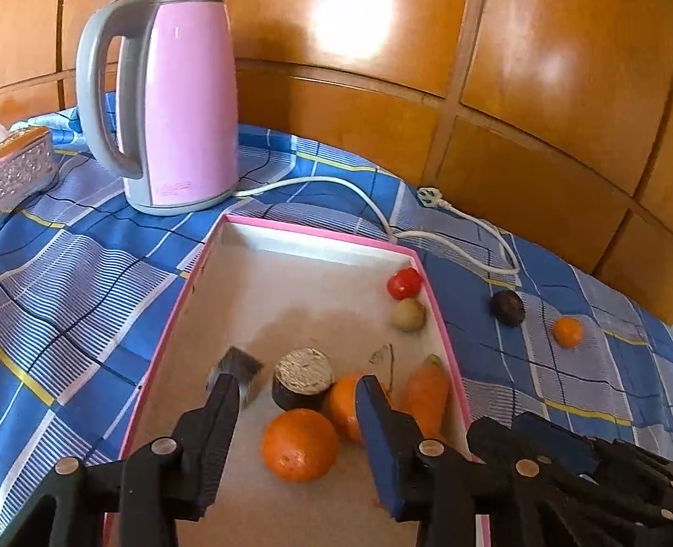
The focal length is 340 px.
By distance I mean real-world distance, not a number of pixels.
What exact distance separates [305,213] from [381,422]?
28.7 centimetres

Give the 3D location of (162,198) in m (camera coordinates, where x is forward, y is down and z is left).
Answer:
(0.308, -0.081, 0.178)

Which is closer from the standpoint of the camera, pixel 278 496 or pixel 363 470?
pixel 278 496

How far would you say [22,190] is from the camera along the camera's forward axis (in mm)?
287

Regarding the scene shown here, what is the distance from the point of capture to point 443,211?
47.4 centimetres

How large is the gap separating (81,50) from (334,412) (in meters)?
0.326

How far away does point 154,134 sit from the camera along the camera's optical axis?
0.265 meters

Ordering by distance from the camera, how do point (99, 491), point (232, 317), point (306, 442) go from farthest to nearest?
point (232, 317), point (306, 442), point (99, 491)

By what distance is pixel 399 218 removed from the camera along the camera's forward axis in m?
0.410

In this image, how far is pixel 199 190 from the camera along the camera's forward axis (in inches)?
12.71

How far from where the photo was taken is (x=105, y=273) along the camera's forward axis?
0.788 feet

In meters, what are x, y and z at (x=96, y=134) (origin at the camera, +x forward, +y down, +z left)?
(0.211, -0.123, 0.197)

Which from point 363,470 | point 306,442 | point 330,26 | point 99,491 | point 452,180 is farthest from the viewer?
point 452,180

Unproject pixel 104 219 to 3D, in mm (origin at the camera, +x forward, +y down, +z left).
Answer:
(299, -64, 251)

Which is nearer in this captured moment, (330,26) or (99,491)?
(99,491)

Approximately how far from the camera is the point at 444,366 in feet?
0.714

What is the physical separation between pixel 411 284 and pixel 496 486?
0.223 m

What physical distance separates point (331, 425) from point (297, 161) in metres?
0.404

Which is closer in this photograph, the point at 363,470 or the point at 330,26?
the point at 363,470

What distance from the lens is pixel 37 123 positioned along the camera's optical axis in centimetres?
45.7

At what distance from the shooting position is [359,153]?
480mm

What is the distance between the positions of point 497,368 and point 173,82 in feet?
1.274

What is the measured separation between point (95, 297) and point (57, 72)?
62.8 centimetres
